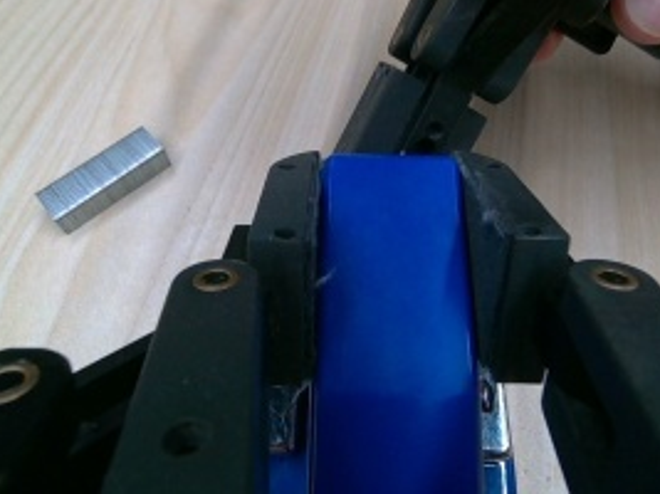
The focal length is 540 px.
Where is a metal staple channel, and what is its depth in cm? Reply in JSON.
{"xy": [132, 161], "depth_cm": 15.6}
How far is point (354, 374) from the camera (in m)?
0.068
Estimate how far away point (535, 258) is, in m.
0.068
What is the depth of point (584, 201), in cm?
15.6
